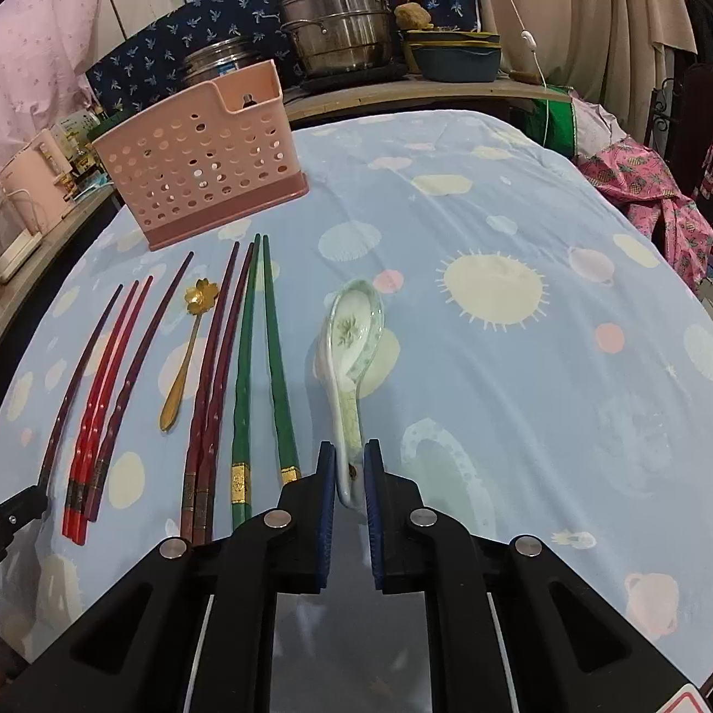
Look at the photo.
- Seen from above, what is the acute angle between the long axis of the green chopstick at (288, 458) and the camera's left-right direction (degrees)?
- 80 deg.
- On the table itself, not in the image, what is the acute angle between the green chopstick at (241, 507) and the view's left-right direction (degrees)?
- 87 deg.
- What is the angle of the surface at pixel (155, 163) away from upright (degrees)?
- 1 deg.
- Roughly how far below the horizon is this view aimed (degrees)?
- 52 deg.
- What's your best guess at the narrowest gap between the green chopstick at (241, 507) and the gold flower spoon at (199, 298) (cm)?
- 3.2 cm.
